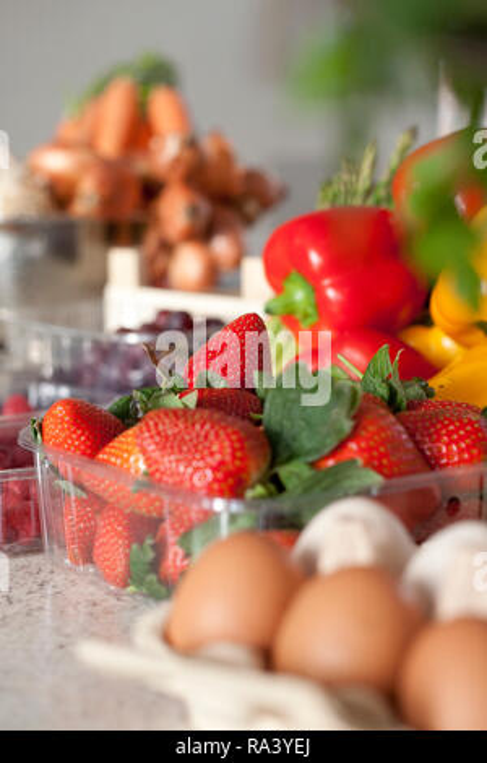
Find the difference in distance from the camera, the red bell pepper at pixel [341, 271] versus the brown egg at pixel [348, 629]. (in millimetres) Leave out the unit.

449

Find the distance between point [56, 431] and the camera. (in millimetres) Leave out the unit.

596

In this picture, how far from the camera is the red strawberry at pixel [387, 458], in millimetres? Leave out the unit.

544

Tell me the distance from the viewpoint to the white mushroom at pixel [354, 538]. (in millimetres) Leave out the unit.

475

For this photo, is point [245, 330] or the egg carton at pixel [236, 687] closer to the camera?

egg carton at pixel [236, 687]

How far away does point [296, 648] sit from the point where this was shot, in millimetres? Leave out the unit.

444

